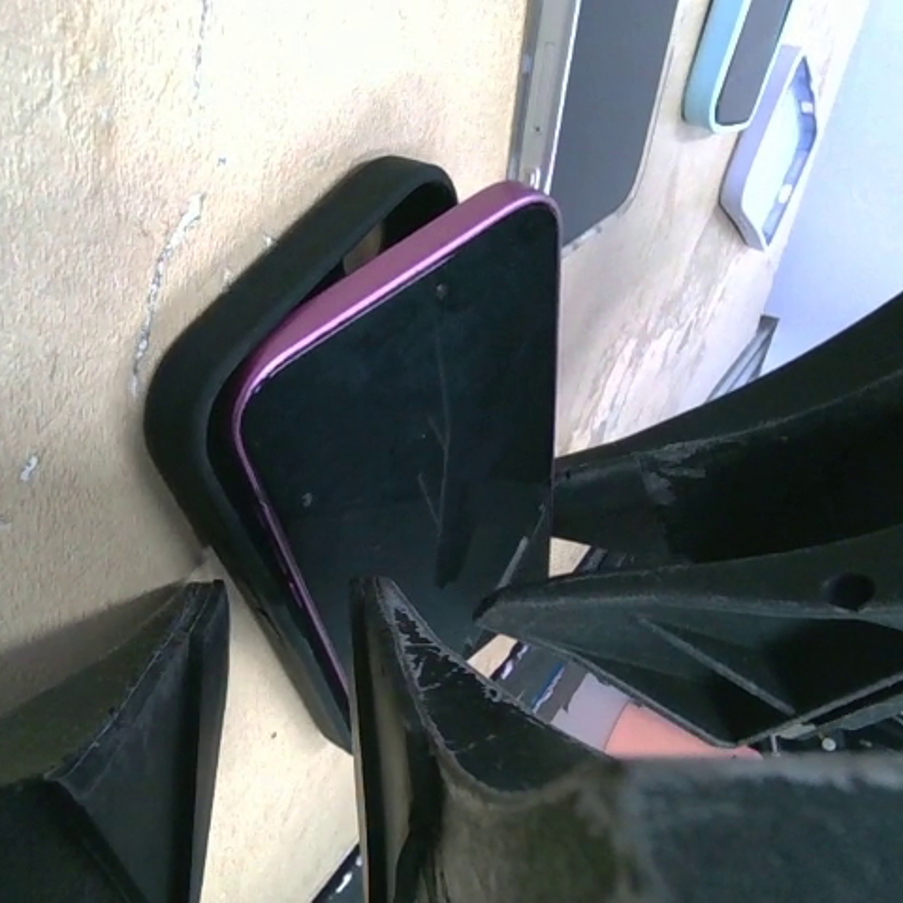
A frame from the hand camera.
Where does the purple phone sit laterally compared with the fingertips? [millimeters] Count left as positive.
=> -18
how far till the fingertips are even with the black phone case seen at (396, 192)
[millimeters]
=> 46
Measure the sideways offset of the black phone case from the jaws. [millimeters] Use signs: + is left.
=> -19
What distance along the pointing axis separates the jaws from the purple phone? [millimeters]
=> 22
